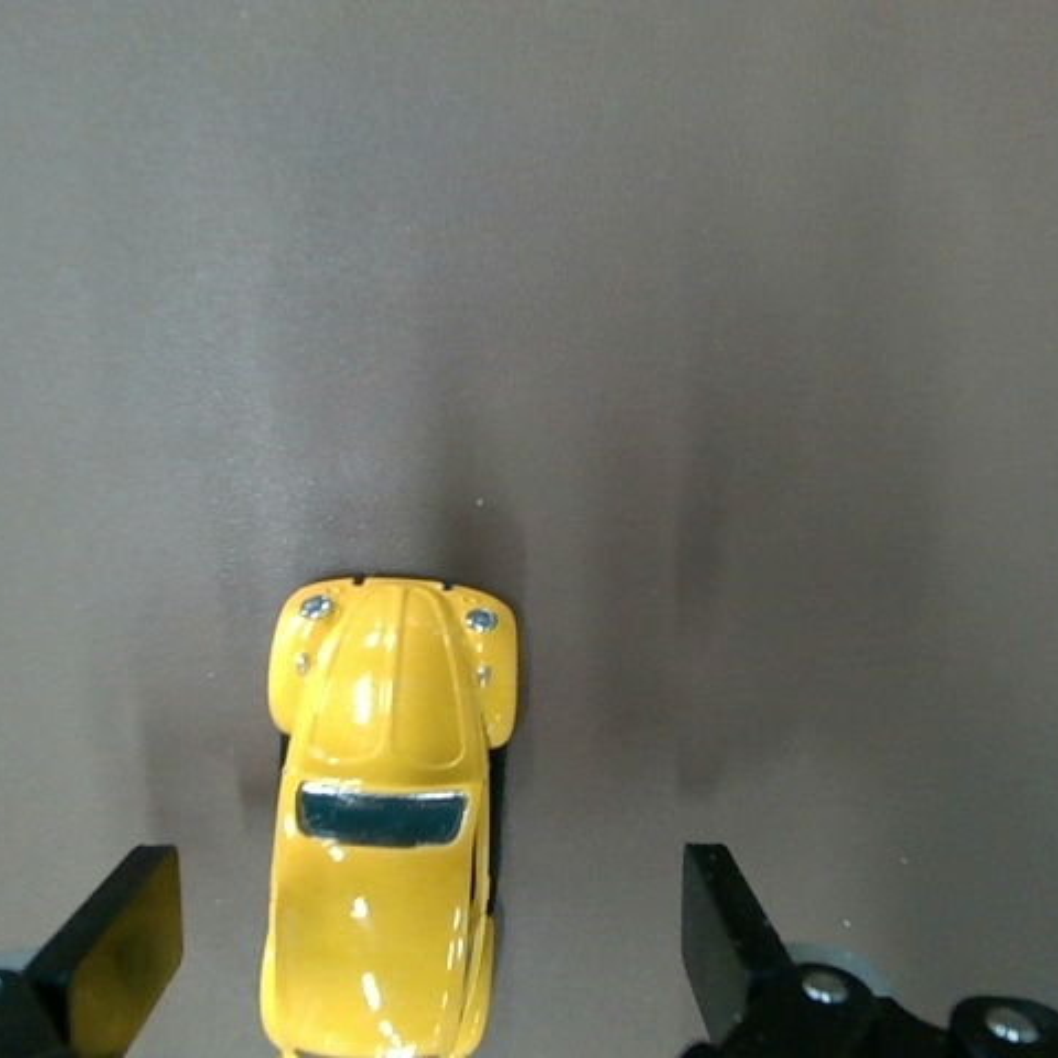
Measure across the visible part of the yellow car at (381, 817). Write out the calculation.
Real size ≈ 3.8 cm
Edges: (279, 815), (490, 821)
Apparent size = √((490 - 279)² + (821 - 815)²) = 211 px
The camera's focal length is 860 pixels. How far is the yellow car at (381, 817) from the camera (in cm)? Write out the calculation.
Depth = focal length · real size / apparent size = 860 · 3.8 / 211 = 15.5 cm
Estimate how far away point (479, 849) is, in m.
0.156
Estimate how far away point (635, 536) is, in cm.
17.4
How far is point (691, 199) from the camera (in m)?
0.166
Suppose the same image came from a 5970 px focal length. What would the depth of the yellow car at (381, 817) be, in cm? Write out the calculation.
Depth = focal length · real size / apparent size = 5970 · 3.8 / 211 = 107.5 cm
